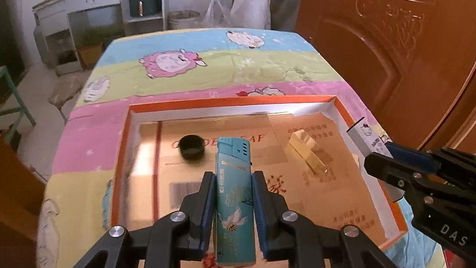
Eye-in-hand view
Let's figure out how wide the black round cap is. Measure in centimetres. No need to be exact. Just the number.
3
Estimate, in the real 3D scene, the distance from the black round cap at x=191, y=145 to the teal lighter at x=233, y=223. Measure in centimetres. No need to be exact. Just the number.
13
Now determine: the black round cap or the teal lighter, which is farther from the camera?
black round cap
